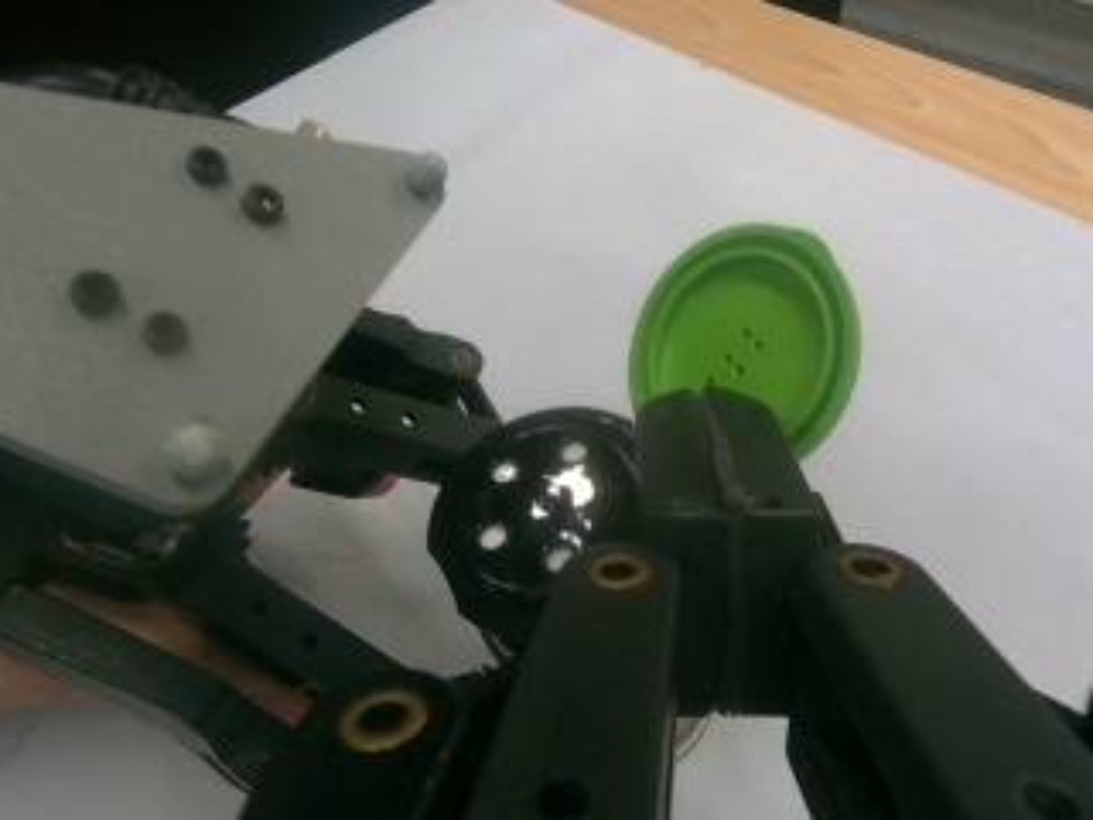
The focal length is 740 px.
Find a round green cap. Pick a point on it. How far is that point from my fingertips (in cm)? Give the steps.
Where the fingertips would meet: pixel (688, 466), depth ≈ 11.2 cm
Round green cap: pixel (746, 333), depth ≈ 11.8 cm
Forward = object depth − fingertip depth = 11.8 − 11.2 = 0.6 cm
Right of the fingertips ≈ 1.0 cm
Down from the fingertips ≈ -2.1 cm
Distance = √(forward² + right² + down²) = √(0.6² + 1.0² + (-2.1)²) = 2.4 cm
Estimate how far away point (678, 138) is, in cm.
34.0
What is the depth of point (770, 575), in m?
0.091
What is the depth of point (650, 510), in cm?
9.1
